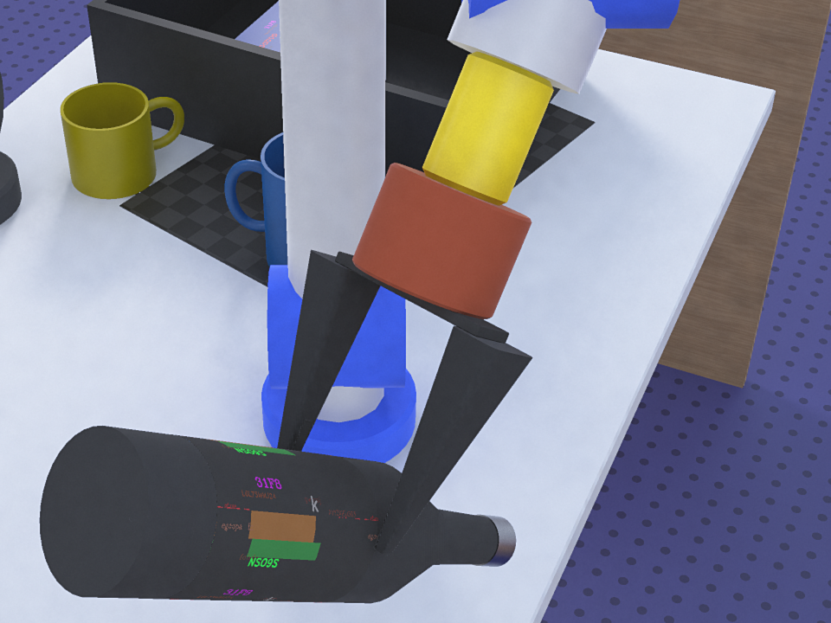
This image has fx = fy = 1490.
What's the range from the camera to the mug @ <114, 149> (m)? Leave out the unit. 1.36
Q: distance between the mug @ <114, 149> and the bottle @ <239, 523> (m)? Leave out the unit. 0.76
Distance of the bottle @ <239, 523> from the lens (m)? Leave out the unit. 0.68
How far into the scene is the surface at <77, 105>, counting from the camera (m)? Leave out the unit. 1.40
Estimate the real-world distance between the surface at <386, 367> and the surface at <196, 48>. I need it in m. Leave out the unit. 0.47
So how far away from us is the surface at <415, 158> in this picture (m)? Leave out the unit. 1.36
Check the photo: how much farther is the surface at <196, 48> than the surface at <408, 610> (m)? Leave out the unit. 0.36
